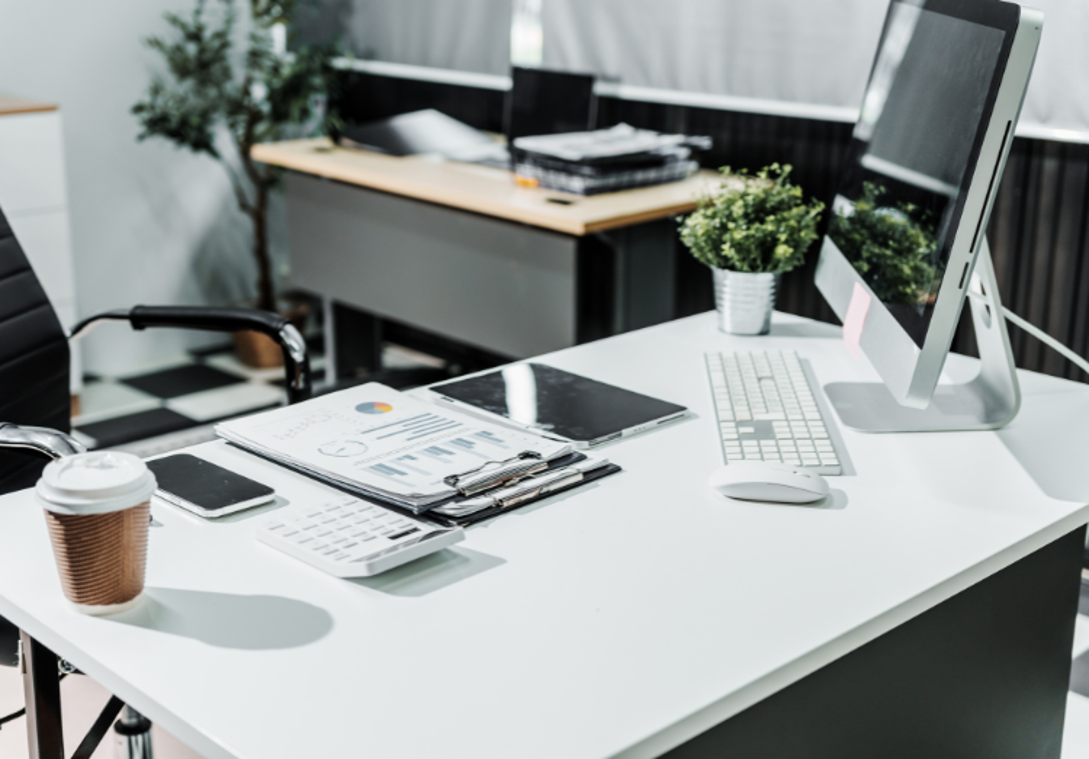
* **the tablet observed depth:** 1.5 metres
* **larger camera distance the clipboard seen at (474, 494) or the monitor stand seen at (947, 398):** the monitor stand
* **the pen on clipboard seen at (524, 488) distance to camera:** 1.3 metres
